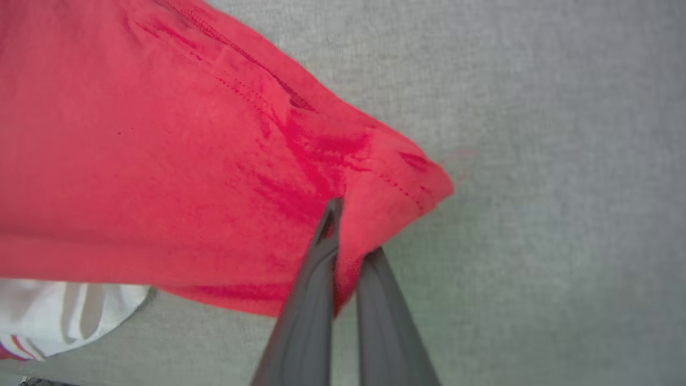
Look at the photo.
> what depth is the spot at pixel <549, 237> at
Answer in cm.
11.4
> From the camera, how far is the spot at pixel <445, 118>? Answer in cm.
12.1
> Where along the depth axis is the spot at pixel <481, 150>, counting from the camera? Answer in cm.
12.0
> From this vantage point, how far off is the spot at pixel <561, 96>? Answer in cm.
11.2
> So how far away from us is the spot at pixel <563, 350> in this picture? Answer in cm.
11.1
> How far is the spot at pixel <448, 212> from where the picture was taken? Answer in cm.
12.2
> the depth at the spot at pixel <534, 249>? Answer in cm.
11.5
